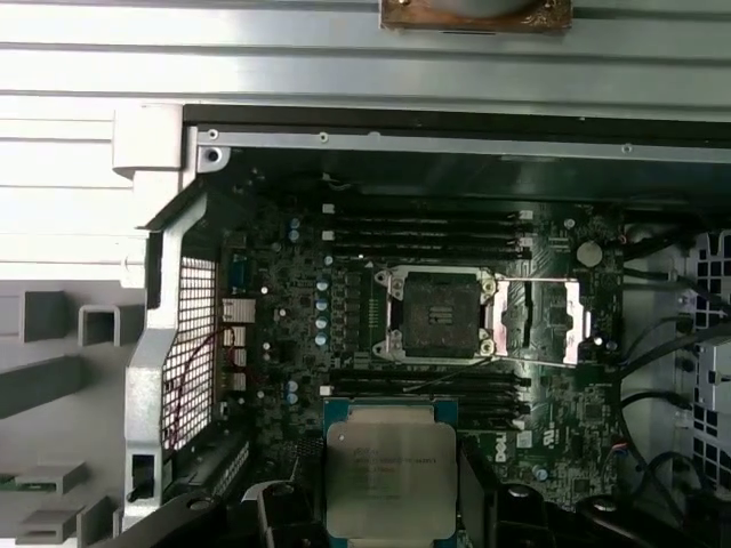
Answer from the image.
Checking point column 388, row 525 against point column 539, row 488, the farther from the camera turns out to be point column 539, row 488.
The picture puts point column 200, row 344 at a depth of 28.0 centimeters.
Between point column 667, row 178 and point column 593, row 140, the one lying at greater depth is point column 667, row 178.
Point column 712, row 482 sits 33.8 centimeters from the camera.
